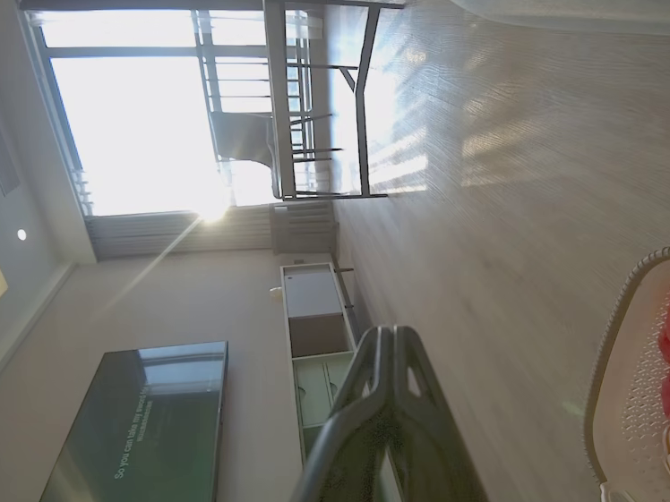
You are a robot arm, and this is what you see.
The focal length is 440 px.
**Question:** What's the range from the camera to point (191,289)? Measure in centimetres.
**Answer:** Roughly 381.5 centimetres.

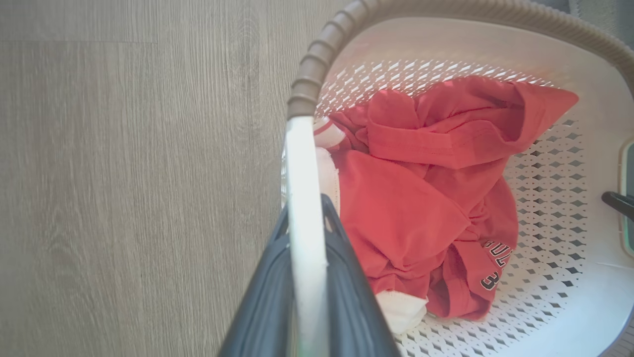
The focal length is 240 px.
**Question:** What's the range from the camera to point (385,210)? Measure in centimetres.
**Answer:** Roughly 19.8 centimetres.

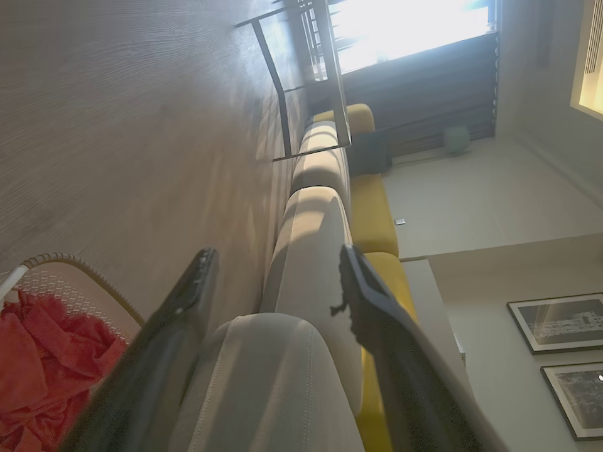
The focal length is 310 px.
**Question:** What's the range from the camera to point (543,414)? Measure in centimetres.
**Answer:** Roughly 192.5 centimetres.

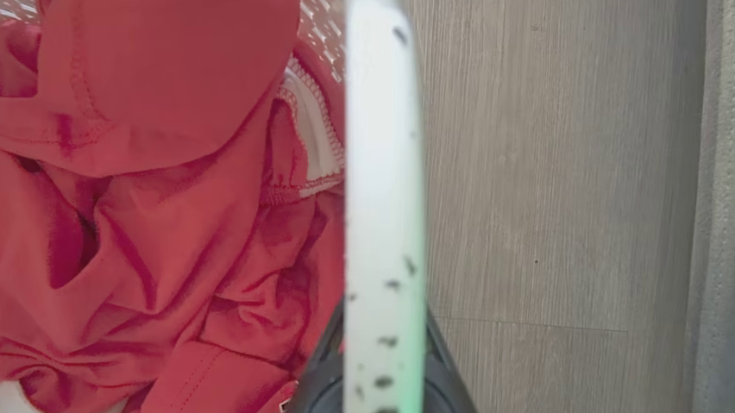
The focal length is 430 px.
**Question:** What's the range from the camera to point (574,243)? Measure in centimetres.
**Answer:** Roughly 37.9 centimetres.

